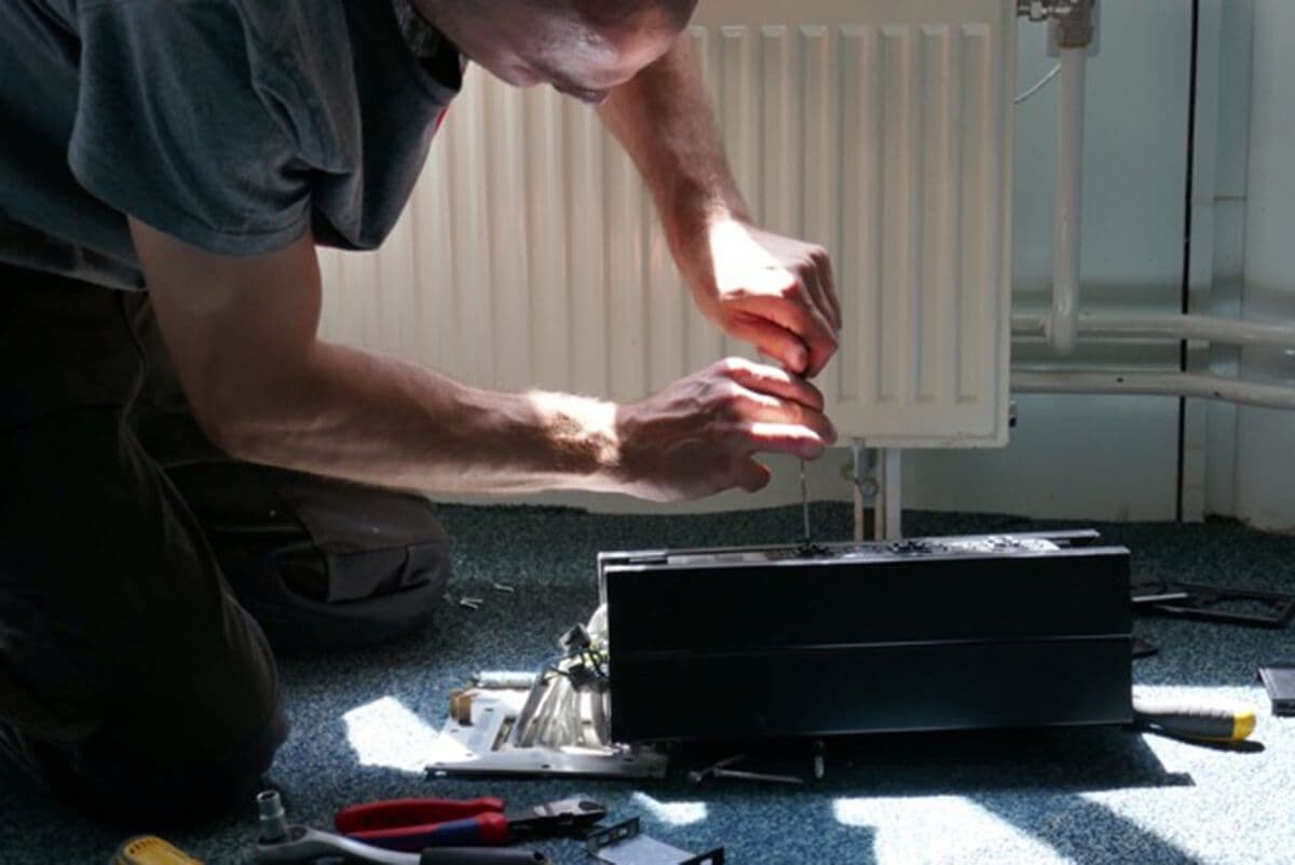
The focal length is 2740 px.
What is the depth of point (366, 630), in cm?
230.7
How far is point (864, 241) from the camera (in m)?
2.43
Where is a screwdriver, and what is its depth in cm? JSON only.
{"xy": [1194, 719], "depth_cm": 199.9}
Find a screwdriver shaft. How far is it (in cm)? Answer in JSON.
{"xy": [804, 502], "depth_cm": 207.0}
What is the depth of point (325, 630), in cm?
229.3
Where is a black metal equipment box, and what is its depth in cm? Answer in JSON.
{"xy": [867, 636], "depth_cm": 195.3}
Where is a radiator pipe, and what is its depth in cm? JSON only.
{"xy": [1068, 200], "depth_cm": 250.9}
